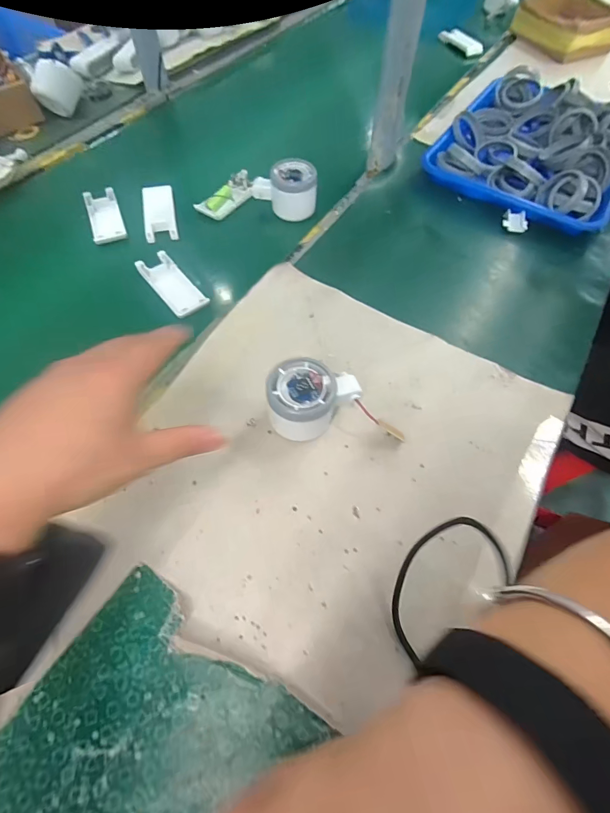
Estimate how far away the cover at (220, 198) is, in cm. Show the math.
Edges: (196, 211), (247, 172)
True size: about 8.9 cm
Size in pixels = sqrt((247 - 196)^2 + (211 - 172)^2) = 64 px
Focal length: about 390 px
Distance = focal length * true size / size in pixels = 390 * 8.9 / 64 = 54.2 cm
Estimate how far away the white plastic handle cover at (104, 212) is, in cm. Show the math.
Edges: (105, 188), (118, 241)
True size: about 7.1 cm
Size in pixels = sqrt((118 - 105)^2 + (241 - 188)^2) = 55 px
Distance = focal length * true size / size in pixels = 390 * 7.1 / 55 = 50.3 cm
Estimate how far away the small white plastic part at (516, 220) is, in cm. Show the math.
Edges: (501, 223), (528, 223)
True size: about 3.5 cm
Size in pixels = 528 - 501 = 27 px
Distance = focal length * true size / size in pixels = 390 * 3.5 / 27 = 50.6 cm
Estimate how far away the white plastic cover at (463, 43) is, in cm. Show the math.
Edges: (443, 30), (481, 55)
True size: about 9.4 cm
Size in pixels = sqrt((481 - 443)^2 + (55 - 30)^2) = 45 px
Distance = focal length * true size / size in pixels = 390 * 9.4 / 45 = 81.5 cm
